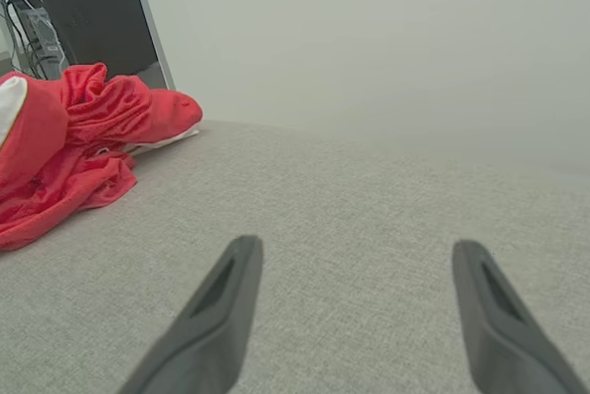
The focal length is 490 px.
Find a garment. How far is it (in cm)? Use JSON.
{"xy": [23, 162], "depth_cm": 34.3}
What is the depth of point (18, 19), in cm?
188.2
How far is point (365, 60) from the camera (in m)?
0.744
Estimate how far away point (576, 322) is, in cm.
22.3
